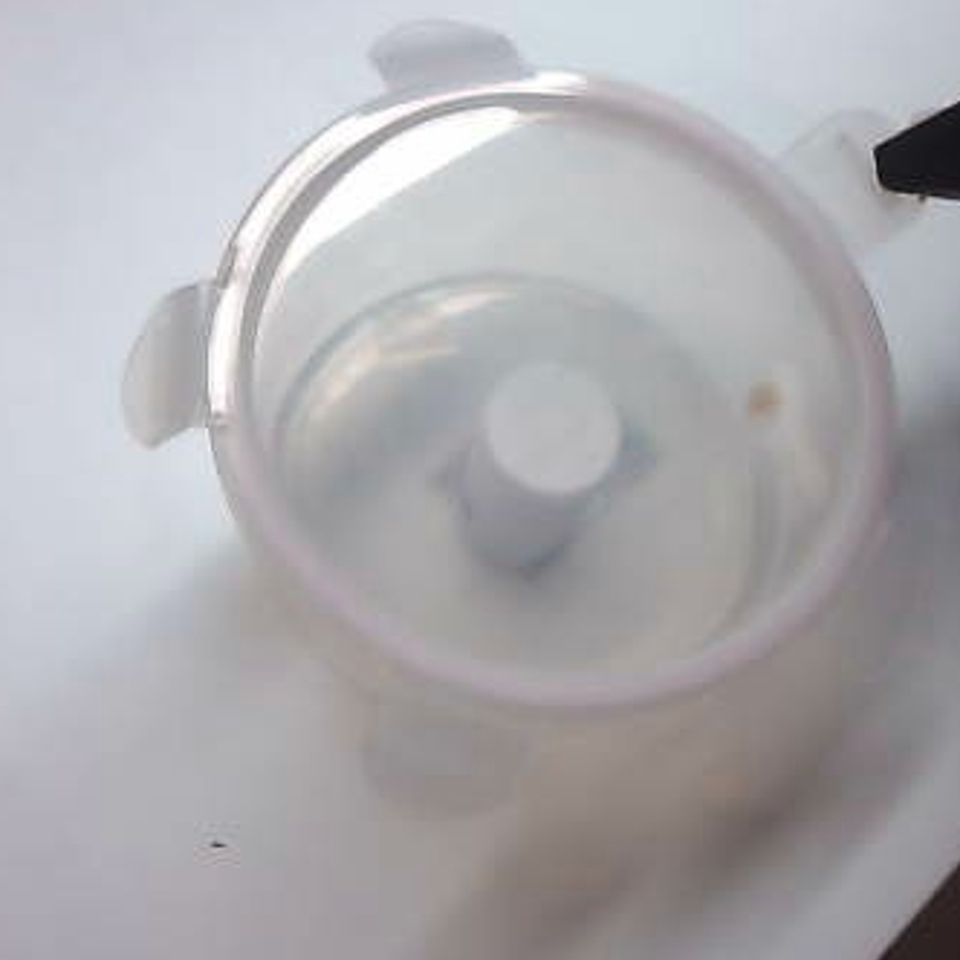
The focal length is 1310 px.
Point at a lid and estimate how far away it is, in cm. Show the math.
Pixel: (547, 397)
Endpoints: (259, 197), (836, 582)
Apparent span = √((836 − 259)² + (582 − 197)²) = 694 px
True span ≈ 15.3 cm
Depth = focal length × true span / apparent span = 1310 × 15.3 / 694 = 28.9 cm
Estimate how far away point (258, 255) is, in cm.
28.4
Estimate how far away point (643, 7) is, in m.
0.431
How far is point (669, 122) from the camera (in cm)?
32.6
